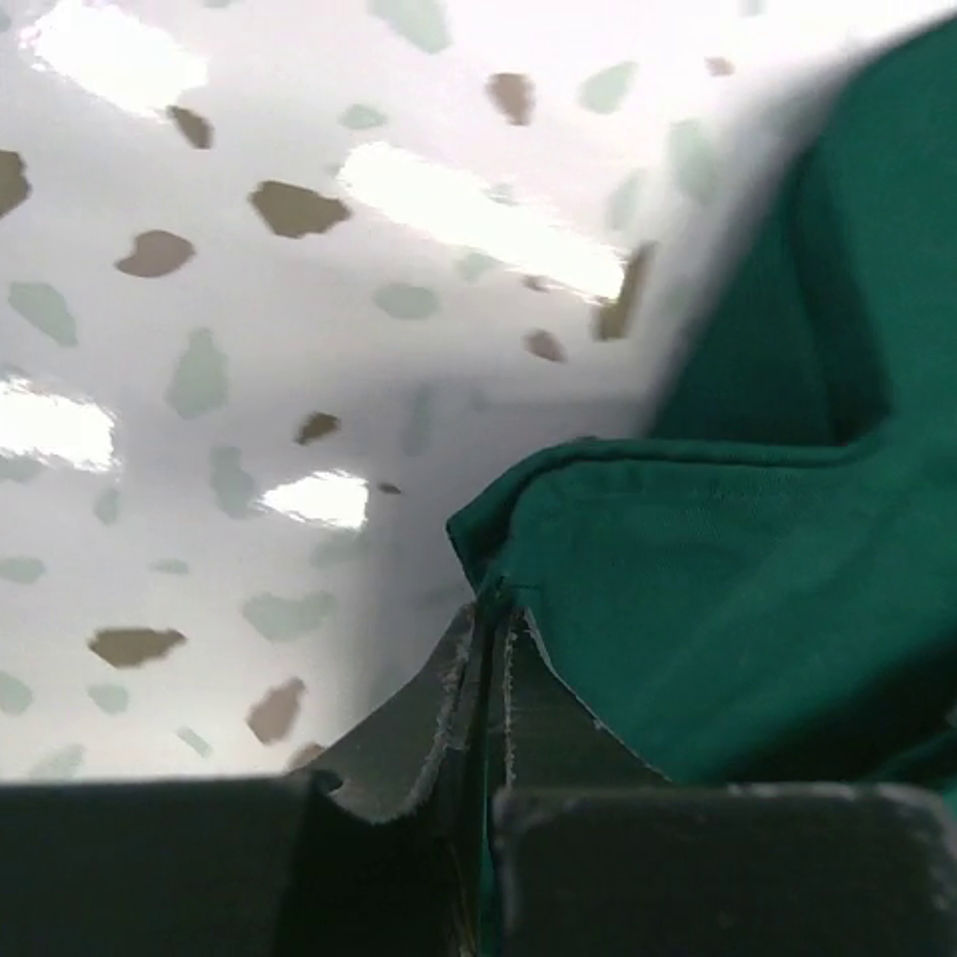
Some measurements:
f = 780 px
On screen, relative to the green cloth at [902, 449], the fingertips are lower.
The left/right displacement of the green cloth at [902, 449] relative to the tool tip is 12.0 centimetres to the right.
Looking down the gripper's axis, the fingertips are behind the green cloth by 8.5 centimetres.
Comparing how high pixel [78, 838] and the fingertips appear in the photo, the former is lower.
